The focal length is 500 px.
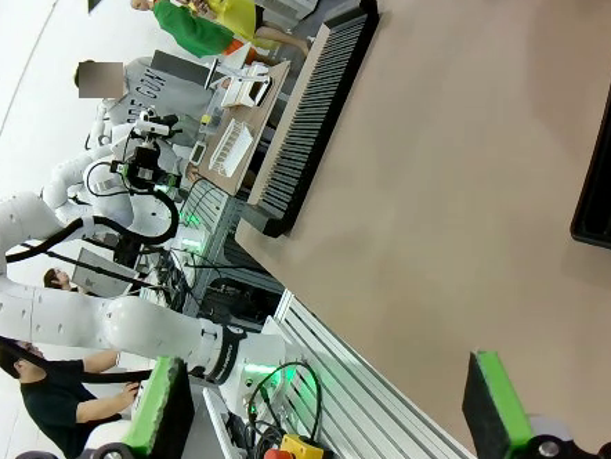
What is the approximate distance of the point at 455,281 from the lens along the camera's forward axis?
1.522 ft

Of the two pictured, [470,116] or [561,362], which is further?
[470,116]

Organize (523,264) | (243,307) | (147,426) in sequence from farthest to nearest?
1. (243,307)
2. (523,264)
3. (147,426)

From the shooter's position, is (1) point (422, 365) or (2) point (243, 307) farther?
(2) point (243, 307)

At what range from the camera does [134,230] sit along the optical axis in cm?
117.9

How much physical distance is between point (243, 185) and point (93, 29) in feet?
11.818

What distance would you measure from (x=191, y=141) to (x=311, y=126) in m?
2.372

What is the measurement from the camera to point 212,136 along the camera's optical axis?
2691mm

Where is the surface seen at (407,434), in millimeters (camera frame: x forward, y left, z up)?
(657, -144, -292)

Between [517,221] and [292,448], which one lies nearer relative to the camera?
[517,221]

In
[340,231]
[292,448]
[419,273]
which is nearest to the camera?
[419,273]

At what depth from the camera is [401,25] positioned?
76.1 cm

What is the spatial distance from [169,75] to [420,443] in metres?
2.538

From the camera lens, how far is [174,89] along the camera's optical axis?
2.825m

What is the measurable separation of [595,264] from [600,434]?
0.415ft

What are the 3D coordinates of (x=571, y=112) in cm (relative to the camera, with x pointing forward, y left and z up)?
(39.3, -23.8, 10.4)

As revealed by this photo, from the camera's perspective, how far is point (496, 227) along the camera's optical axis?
0.439 meters

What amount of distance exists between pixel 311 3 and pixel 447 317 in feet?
14.975

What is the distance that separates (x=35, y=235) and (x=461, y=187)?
2.962ft

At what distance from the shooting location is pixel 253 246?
3.374 ft

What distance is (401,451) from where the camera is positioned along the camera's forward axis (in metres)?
0.649

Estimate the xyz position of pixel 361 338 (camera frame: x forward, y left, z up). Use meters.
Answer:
(0.575, -0.066, -0.128)

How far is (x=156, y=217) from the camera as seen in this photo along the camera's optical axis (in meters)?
1.191
